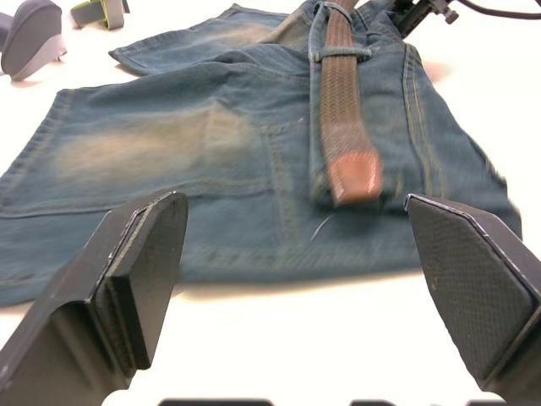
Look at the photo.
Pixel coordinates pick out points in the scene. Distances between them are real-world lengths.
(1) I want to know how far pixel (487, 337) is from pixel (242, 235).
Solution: 6.2 in
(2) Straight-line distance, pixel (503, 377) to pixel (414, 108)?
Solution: 9.5 in
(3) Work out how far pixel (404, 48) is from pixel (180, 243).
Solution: 11.8 in
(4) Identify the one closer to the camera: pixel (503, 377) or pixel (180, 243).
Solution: pixel (503, 377)
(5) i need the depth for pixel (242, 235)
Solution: 8.4 in
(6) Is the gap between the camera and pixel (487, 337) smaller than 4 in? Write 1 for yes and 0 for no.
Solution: 1
